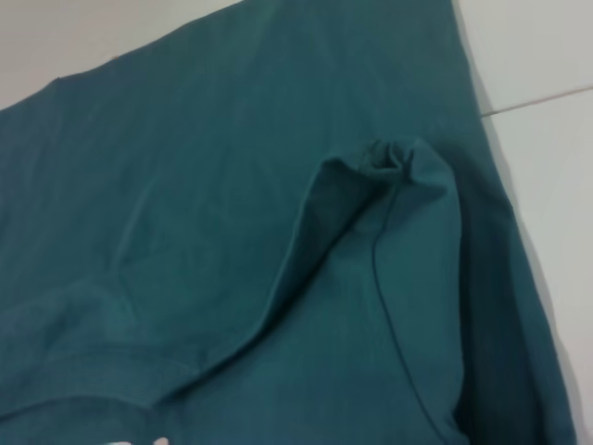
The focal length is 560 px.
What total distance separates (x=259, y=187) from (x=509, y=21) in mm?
178

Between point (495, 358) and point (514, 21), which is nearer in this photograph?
point (495, 358)

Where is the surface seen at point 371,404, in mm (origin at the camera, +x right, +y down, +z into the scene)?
(29, 77, 241)

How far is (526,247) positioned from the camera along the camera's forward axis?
0.846ft

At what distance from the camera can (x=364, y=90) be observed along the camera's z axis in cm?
35.5

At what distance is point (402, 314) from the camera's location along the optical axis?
9.79 inches

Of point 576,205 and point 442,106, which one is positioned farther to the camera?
point 442,106

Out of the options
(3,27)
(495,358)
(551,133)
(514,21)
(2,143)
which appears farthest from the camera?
(3,27)

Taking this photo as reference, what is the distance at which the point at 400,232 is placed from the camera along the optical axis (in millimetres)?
271

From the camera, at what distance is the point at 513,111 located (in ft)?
0.99

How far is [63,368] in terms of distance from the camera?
337 mm

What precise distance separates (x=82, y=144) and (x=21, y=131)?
97 mm

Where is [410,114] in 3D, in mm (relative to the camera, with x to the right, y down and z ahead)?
(63, -64, 328)

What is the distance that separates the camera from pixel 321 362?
0.26 metres

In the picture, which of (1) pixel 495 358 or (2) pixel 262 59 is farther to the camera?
(2) pixel 262 59

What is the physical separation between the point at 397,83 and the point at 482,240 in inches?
4.99

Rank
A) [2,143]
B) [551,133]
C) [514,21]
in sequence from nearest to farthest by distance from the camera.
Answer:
1. [551,133]
2. [514,21]
3. [2,143]

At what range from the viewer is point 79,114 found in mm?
491

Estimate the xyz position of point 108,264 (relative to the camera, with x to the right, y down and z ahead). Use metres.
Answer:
(-0.127, 0.026, 0.370)

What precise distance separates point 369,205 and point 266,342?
8.8 centimetres

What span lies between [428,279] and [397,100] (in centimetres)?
13.4

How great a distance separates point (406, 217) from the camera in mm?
275

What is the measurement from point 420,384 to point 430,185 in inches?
3.77
